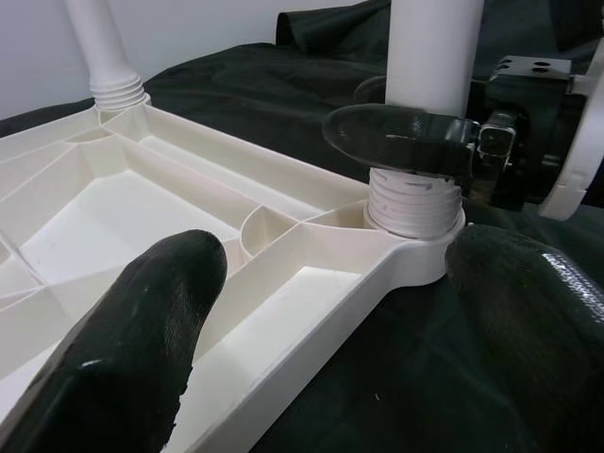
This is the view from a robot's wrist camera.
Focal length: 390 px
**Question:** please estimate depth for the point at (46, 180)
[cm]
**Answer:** Roughly 26.8 cm

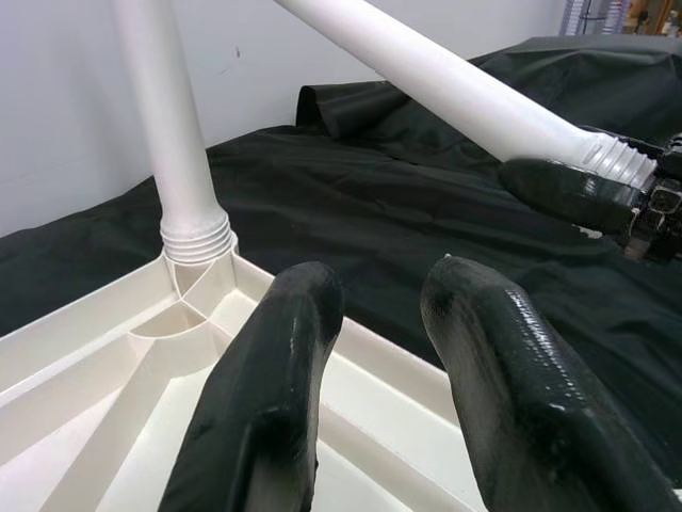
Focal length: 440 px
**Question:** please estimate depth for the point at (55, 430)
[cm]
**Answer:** Roughly 20.7 cm

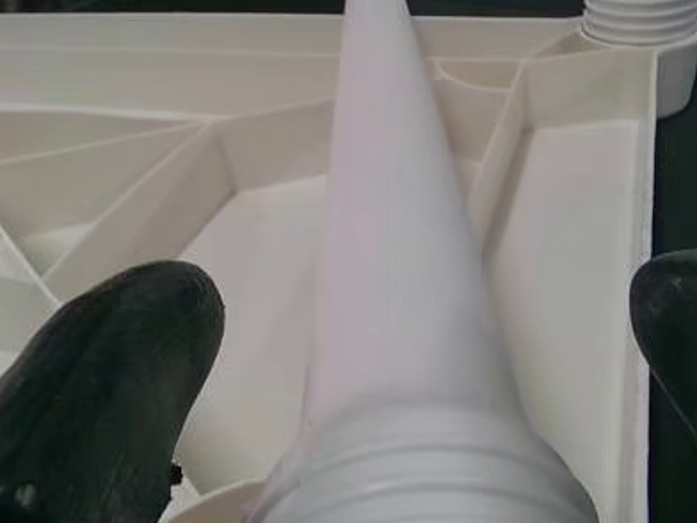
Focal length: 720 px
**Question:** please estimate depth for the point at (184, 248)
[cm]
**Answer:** Roughly 25.6 cm

